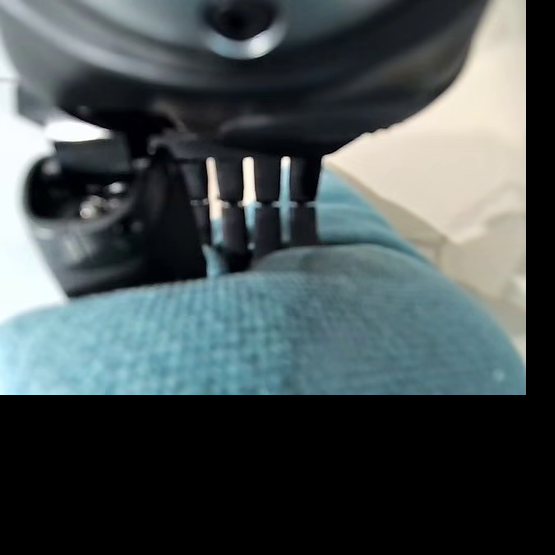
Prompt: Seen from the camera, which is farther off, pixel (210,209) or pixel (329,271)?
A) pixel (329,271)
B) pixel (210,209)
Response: B

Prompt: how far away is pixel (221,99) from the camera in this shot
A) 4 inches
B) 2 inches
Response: B

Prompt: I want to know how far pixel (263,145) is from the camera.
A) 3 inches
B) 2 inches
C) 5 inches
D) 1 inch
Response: A

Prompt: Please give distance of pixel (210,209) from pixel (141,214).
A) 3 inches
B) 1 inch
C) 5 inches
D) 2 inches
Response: A

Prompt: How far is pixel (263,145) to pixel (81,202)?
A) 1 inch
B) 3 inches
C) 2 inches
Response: C

